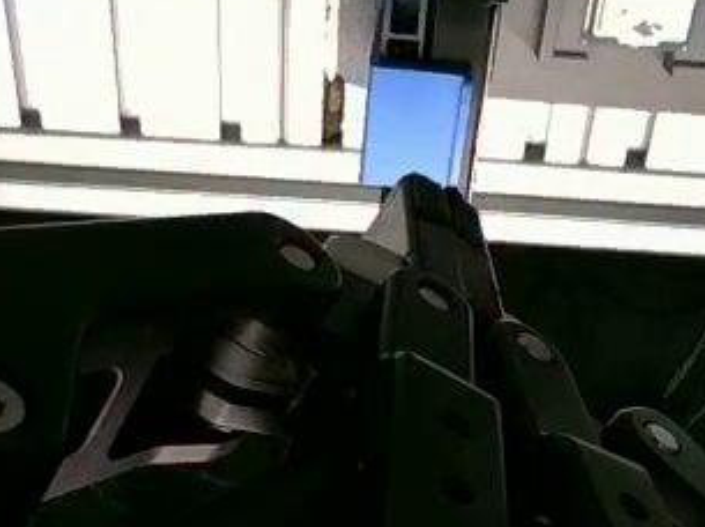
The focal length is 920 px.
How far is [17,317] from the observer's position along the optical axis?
0.08 meters

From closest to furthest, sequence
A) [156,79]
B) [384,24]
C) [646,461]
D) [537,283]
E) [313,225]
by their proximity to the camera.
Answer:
1. [646,461]
2. [384,24]
3. [156,79]
4. [313,225]
5. [537,283]

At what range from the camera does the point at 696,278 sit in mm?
1347

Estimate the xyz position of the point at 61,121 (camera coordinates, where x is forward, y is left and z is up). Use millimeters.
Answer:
(361, 114, 56)

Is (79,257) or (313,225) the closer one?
(79,257)

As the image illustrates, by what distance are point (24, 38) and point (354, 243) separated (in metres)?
0.25

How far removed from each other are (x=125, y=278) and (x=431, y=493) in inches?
1.56

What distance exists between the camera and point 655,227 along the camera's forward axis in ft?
1.22

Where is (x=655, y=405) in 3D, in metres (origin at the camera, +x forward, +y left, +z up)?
(1.465, -0.489, -0.230)

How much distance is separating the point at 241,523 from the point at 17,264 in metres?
0.03

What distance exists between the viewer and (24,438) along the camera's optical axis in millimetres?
72

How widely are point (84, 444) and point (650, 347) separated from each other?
4.612ft

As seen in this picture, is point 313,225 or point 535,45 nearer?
point 535,45

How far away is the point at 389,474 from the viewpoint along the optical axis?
0.263 ft

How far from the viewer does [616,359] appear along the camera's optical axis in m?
1.42

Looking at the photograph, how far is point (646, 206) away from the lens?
373 mm

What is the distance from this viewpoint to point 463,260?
14.6cm
